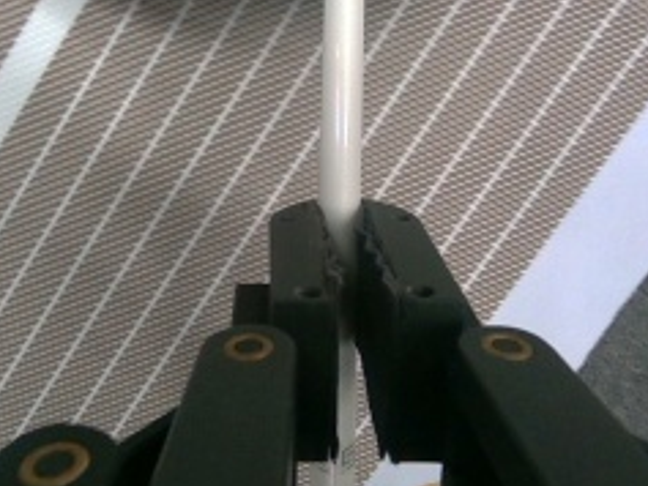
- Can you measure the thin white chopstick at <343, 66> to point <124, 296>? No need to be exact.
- Estimated: 4 inches.
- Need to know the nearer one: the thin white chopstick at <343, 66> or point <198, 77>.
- Closer: the thin white chopstick at <343, 66>
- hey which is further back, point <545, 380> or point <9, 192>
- Point <9, 192>, it's more distant.
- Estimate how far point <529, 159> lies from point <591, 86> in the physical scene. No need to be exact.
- Looks like 1 inch.
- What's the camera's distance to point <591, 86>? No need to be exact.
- I'd say 7 inches.
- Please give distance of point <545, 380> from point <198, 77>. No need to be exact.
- Estimated: 5 inches.
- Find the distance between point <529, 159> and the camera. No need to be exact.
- Its depth is about 7 inches.
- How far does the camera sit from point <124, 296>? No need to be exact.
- Around 7 inches.
